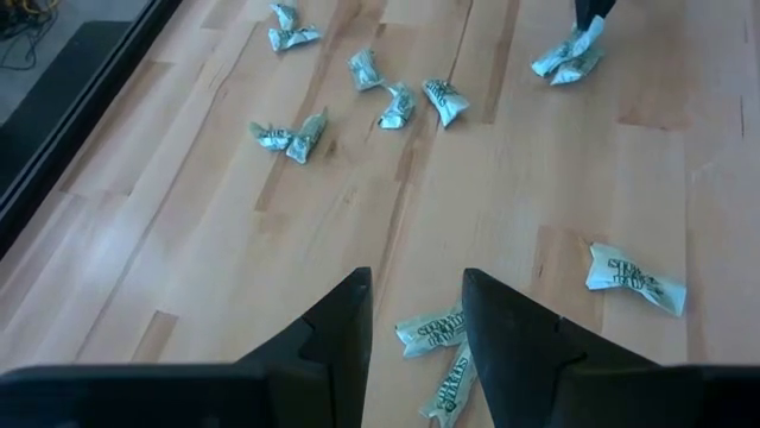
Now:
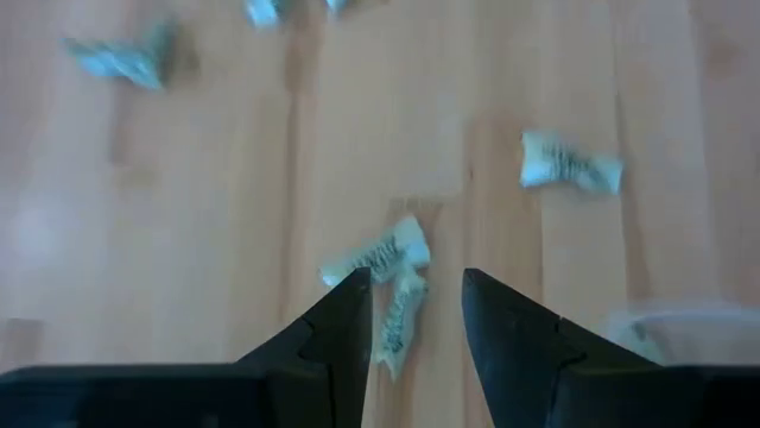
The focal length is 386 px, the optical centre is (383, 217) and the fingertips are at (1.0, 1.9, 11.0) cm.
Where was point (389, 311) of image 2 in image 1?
[448, 375]
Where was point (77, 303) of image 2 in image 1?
[206, 309]
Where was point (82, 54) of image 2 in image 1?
[261, 133]
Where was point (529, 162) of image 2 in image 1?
[595, 267]
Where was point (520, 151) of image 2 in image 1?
[588, 258]
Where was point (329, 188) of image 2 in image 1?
[417, 260]
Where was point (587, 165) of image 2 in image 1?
[651, 280]
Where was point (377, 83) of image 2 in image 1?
[470, 184]
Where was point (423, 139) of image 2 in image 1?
[502, 234]
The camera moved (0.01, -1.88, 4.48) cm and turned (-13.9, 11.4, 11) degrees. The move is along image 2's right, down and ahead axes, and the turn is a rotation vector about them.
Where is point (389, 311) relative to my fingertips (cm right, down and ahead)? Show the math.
In image 1: (448, 375)
Lens distortion: small
Corrected for the turn = (448, 375) rotated by (13.9, -11.4, -11) degrees = (387, 265)
Shift in y = 265 - 311 = -46 px
Pixels from centre = 265 - 217 = 48 px
Depth = (focal length · move down - pixels from centre · move ahead) / shift = (386 · (-1.88) - 48 · 4.48) / (-46) = (-725.68 - 215.04) / (-46) = -940.72 / (-46) = 20.5 cm
Right of the camera = (x - centre x) · depth / focal length = (389 - 383) · 20.5 / 386 = 0.3 cm
Down from the camera = (y - centre y) · depth / focal length = (311 - 217) · 20.5 / 386 = 5.0 cm
Offset = (right, down, depth) - fingertips = (0.3, 5.0, 20.5) - (1.0, 1.9, 11.0) = (-0.7, 3.1, 9.5) cm
Would the fingertips close on that exact spot? no
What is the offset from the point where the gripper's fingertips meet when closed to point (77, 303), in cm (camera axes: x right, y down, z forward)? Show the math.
In image 1: (206, 309)
Lens distortion: small
Corrected for the turn = (206, 309) rotated by (13.9, -11.4, -11) degrees = (127, 261)
Shift in x = 127 - 77 = 50 px
Pixels from centre = 127 - 383 = -256 px
Depth = (focal length · move right - pixels from centre · move ahead) / shift = (386 · 0.01 - (-256) · 4.48) / 50 = (3.86 - (-1146.88)) / 50 = 1150.74 / 50 = 23.0 cm
Right of the camera ≈ -18.5 cm
Down from the camera ≈ 5.2 cm
Offset = (right, down, depth) - fingertips = (-18.5, 5.2, 23.0) - (1.0, 1.9, 11.0) = (-19.5, 3.3, 12.0) cm
Would the fingertips close on that exact spot? no
